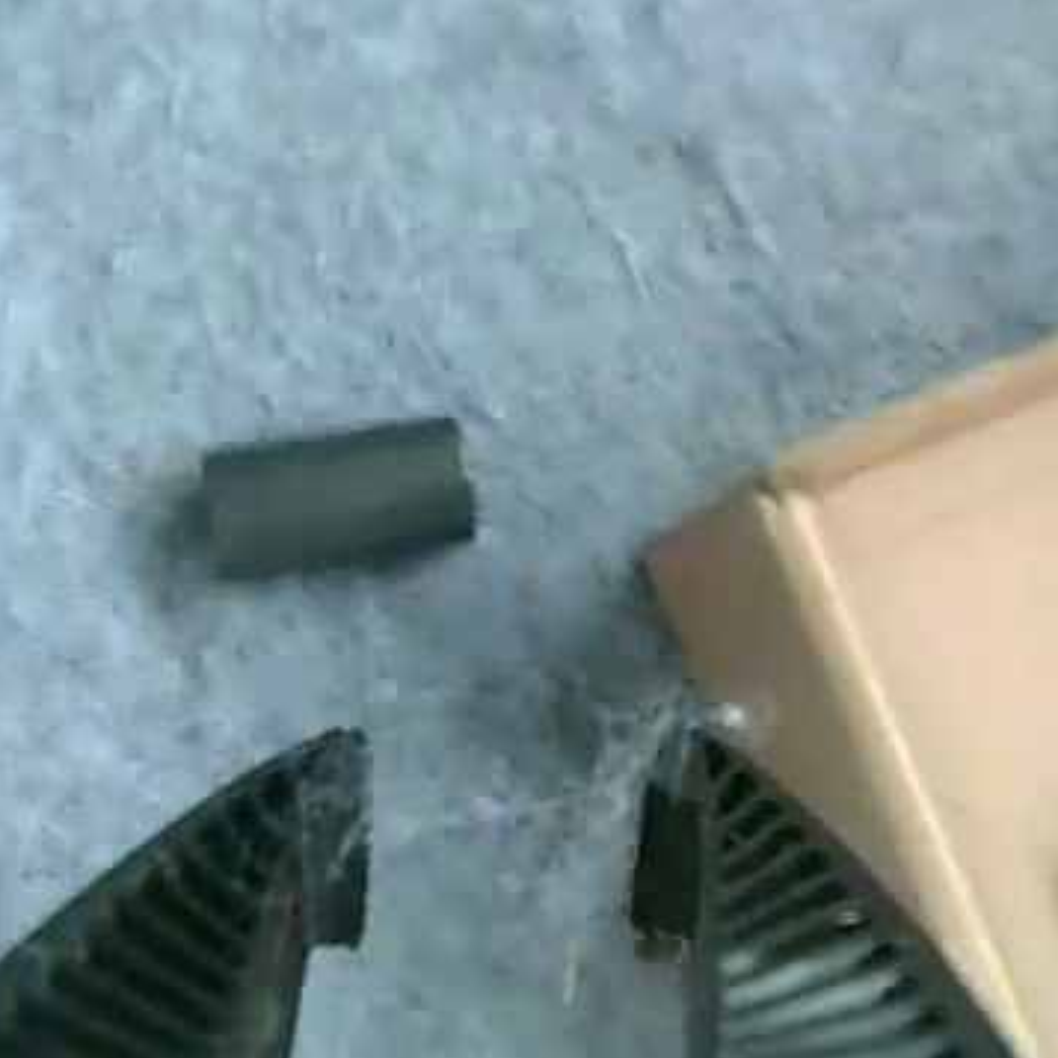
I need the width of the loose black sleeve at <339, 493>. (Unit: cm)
The loose black sleeve at <339, 493>: about 1.8cm.
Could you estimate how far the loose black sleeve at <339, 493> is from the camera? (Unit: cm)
Approximately 16.9cm.
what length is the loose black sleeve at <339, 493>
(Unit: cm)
Around 4.1cm, longest side.
